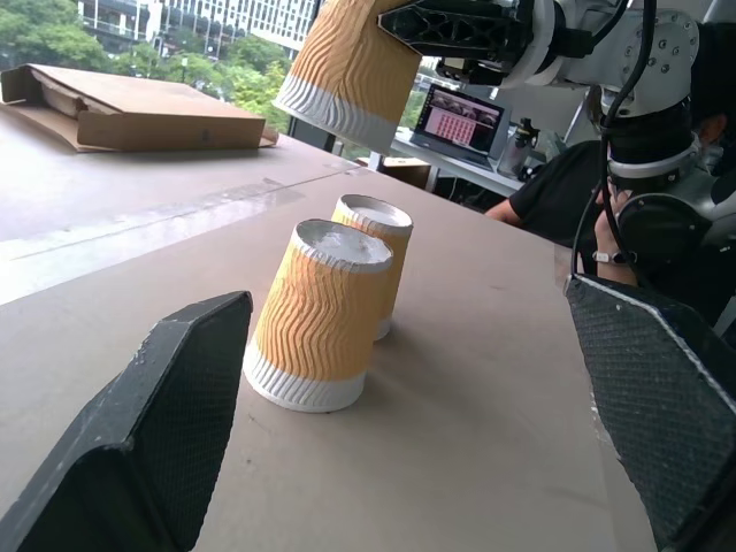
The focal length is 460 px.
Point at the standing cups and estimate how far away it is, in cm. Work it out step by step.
Pixel: (322, 316)
Endpoints: (291, 408), (351, 228)
Apparent span = √((351 − 291)² + (408 − 228)²) = 190 px
Real span ≈ 10.1 cm
Depth = focal length × real span / apparent span = 460 × 10.1 / 190 = 24.5 cm
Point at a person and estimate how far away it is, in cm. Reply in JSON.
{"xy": [552, 194], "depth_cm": 102.1}
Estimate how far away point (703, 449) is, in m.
0.061
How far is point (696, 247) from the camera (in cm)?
37.2
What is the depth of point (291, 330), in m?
0.227
